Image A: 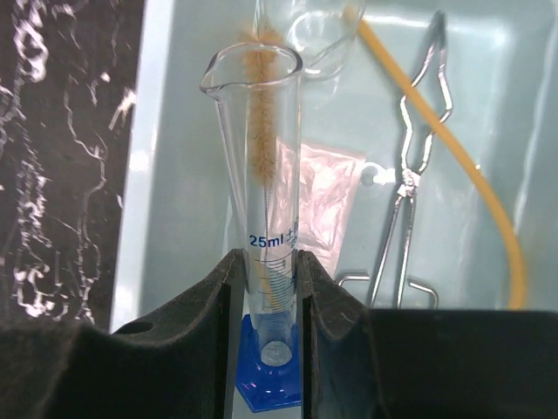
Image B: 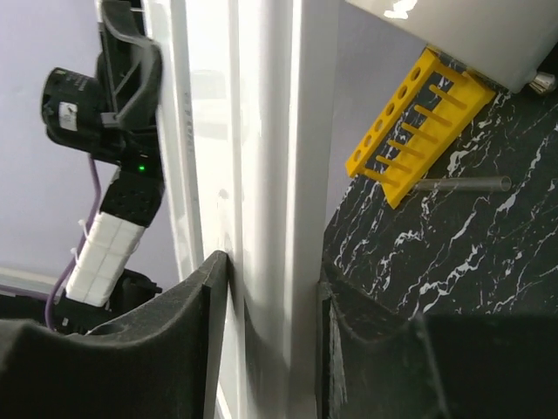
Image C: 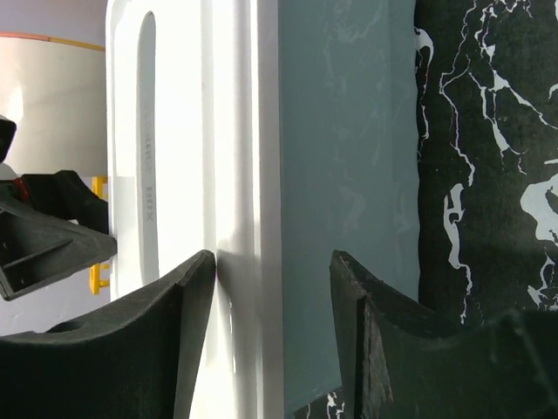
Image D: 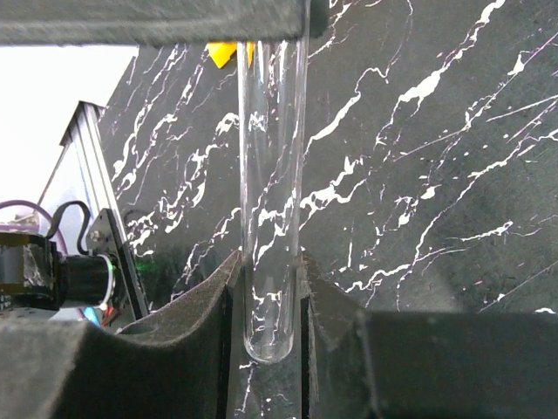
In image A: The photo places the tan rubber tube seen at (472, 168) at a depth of 24.1 cm.
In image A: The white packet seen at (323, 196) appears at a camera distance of 27.5 cm.
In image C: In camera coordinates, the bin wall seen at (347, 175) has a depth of 19.5 cm.
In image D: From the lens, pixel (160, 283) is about 41.0 cm away.
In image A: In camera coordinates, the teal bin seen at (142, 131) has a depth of 14.3 cm.
